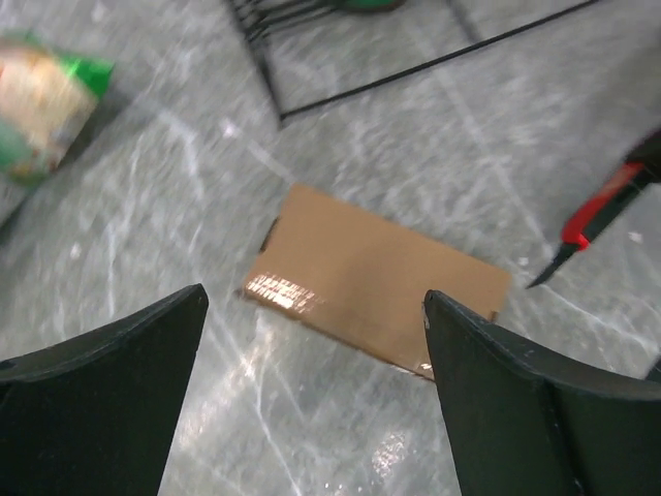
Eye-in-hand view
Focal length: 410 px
The green chip bag at column 52, row 87, left or right of the fingertips, and how much in centimetres? No need to be exact.
Answer: Maybe 20 cm to the left.
If the hand keeps moving straight where it points, how far until the fingertips are level with the box at column 341, row 269 in centimetres? No need to be exact.
Answer: About 10 cm.
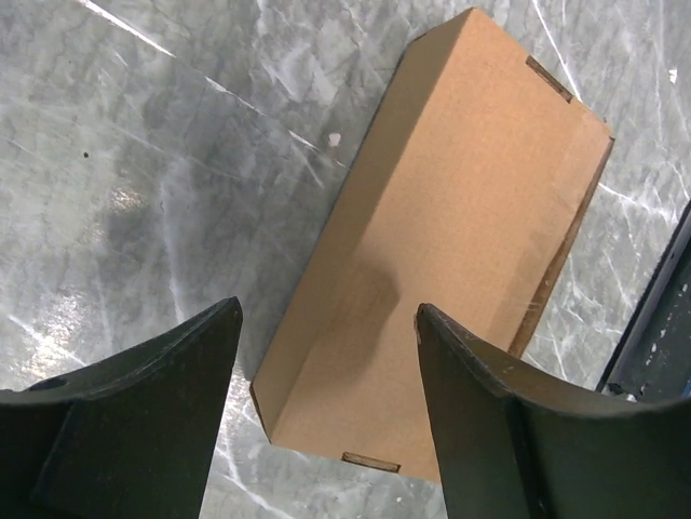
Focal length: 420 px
The brown box at column 466, row 194, left or right of the fingertips, and how much in centimetres? No need to be exact.
Answer: Maybe 5 cm to the right.
If the hand keeps moving straight where it points, how far until the fingertips are level with the brown box at column 466, row 194 in centimetres? No need to be exact.
Answer: About 5 cm.
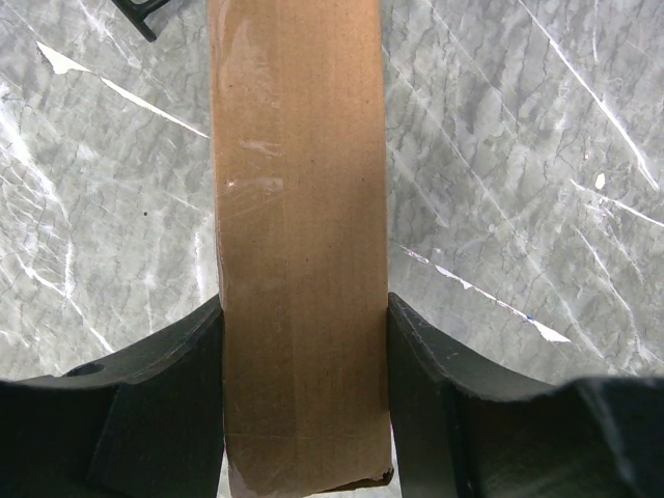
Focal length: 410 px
If the hand keeps moving straight where it points, how far until the fingertips are level with the brown box at column 298, row 111 in centimetres? No need to be exact.
Answer: About 3 cm.
